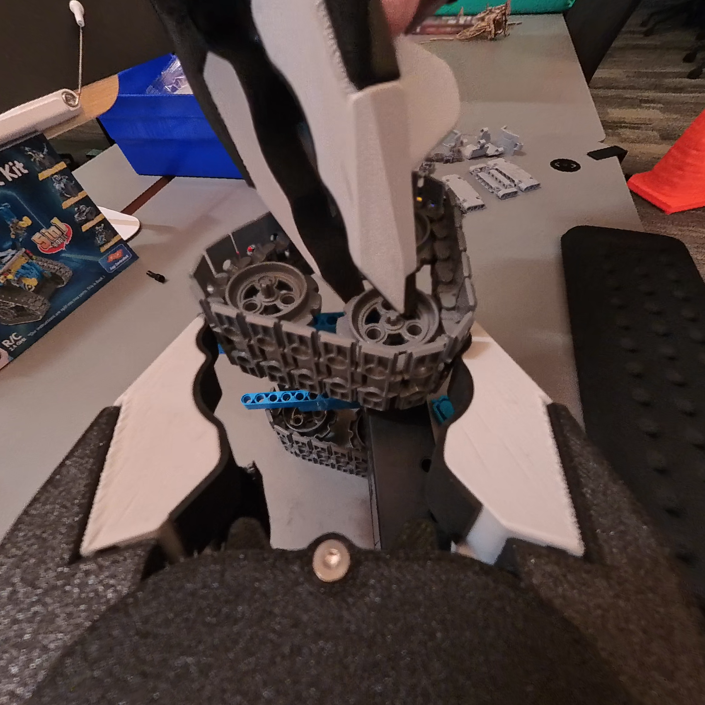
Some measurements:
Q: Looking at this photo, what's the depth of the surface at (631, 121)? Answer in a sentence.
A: Looking through the camera, the surface at (631, 121) is about 209.9 cm away.
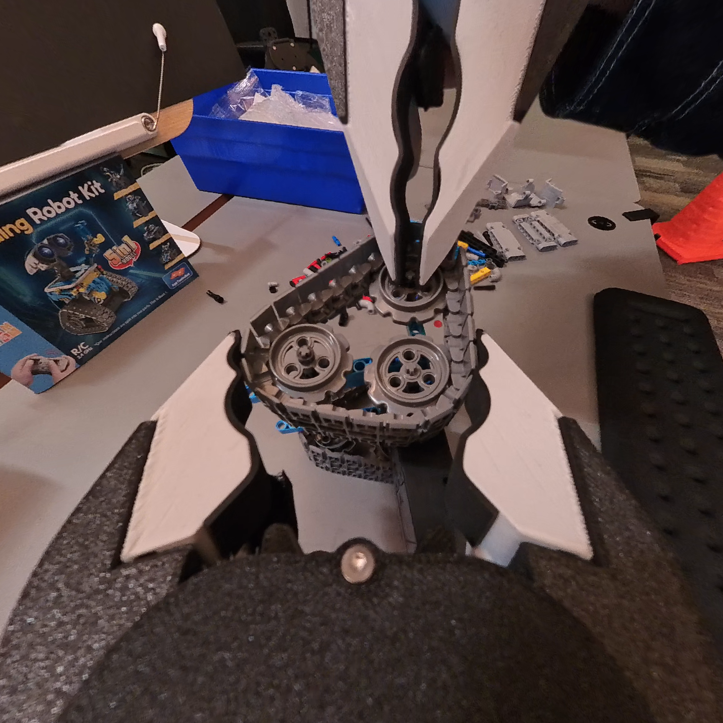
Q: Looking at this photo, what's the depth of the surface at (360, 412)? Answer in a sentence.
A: Looking through the camera, the surface at (360, 412) is about 10.9 cm away.
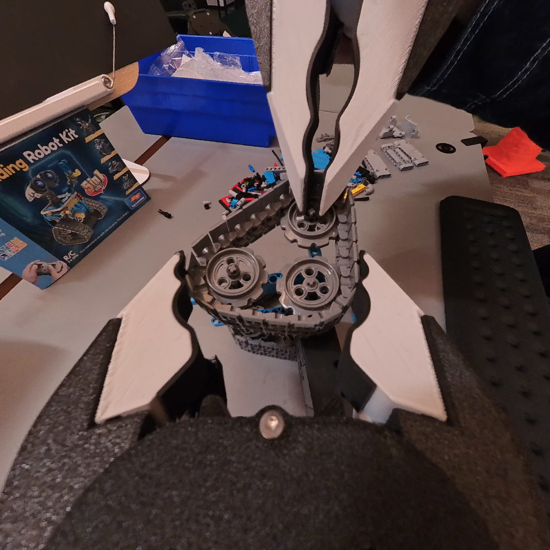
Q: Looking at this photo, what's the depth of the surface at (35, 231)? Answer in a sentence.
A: Looking through the camera, the surface at (35, 231) is about 25.8 cm away.
